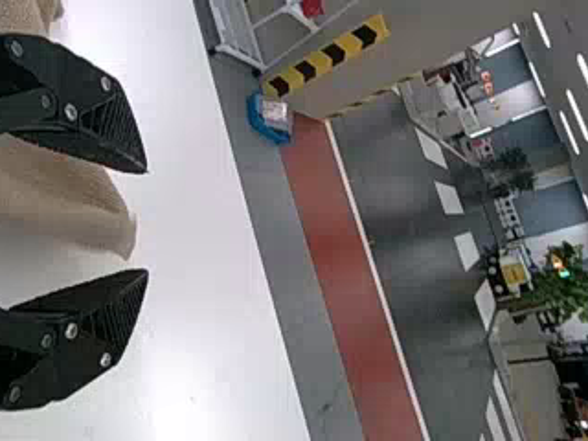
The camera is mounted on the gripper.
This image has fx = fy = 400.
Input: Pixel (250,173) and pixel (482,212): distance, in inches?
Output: About 391.0 in.
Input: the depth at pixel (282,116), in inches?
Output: About 88.3 in.
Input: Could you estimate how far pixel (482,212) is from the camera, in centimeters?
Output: About 1052.8 cm.
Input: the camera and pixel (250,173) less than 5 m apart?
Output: Yes.
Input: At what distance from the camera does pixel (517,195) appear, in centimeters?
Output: About 1300.4 cm.
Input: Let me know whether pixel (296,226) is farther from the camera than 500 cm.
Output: No.
